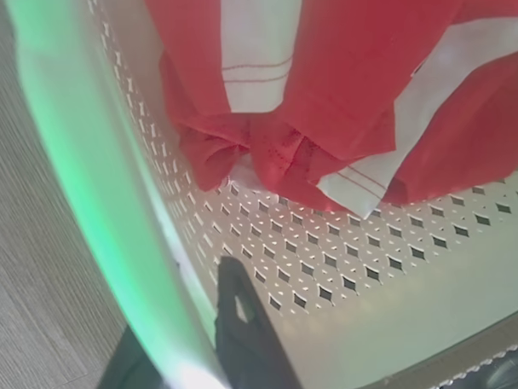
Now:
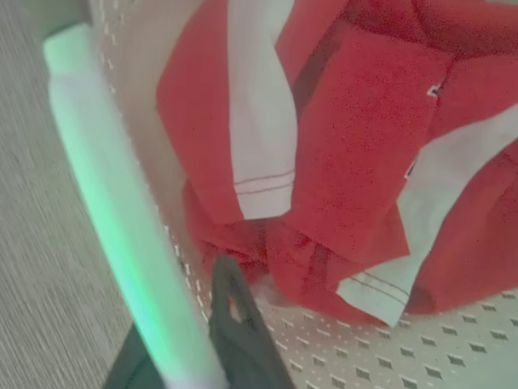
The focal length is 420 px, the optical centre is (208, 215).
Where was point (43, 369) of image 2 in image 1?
[45, 199]
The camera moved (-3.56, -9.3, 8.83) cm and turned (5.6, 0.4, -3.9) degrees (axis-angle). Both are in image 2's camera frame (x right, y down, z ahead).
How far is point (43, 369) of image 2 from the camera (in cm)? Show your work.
Match in image 1: (45, 199)
Lens distortion: small
Corrected for the turn = (45, 199) rotated by (-5.6, -0.4, 3.9) degrees = (42, 229)
Disparity in y = 229 − 369 = -140 px
Pixels from centre = 229 − 215 = 14 px
Depth = (focal length × move down − pixels from centre × move ahead) ÷ disparity = (420 × (-9.3) − 14 × 8.83) ÷ (-140) = (-3906 − 123.62) ÷ (-140) = -4029.62 ÷ (-140) = 28.8 cm
